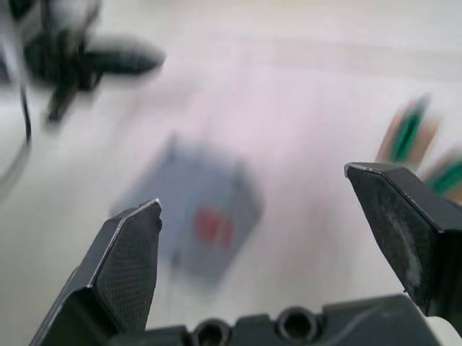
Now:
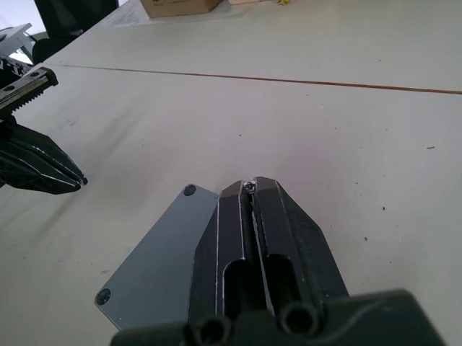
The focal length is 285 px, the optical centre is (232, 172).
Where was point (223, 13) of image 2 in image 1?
out of view
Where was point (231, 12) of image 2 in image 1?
out of view
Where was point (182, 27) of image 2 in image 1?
out of view
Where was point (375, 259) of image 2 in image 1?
[314, 191]
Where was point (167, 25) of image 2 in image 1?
out of view
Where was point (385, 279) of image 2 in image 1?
[318, 204]
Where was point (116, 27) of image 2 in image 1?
out of view
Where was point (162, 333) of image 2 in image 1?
on the gripper
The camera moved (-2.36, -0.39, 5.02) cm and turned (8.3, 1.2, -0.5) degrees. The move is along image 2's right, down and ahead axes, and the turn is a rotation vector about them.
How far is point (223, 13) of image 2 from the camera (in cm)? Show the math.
Same point in image 1: out of view, so can't triangulate
Depth by eye ~ 47.5 cm
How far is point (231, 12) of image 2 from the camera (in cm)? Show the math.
Same point in image 1: out of view, so can't triangulate
Depth by eye ~ 47.0 cm
